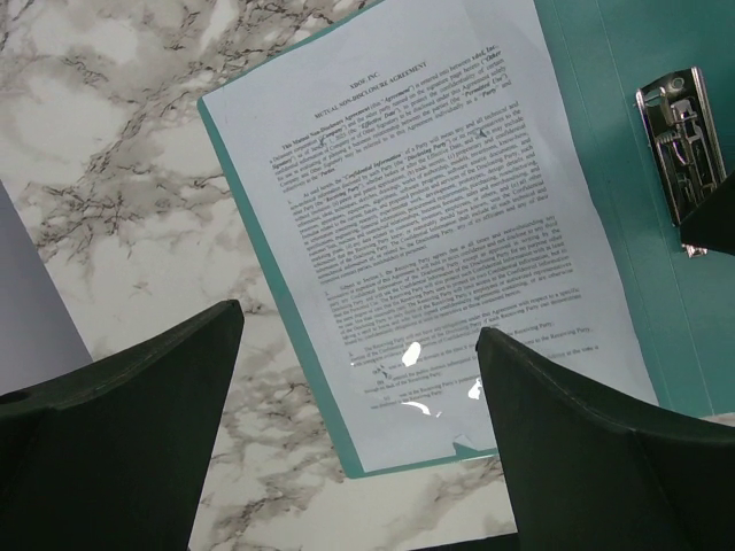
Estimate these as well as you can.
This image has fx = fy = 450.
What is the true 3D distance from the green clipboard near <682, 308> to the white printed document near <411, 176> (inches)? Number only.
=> 7.2
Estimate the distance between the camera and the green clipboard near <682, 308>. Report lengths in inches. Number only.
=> 10.4
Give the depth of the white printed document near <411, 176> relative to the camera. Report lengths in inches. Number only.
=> 11.4
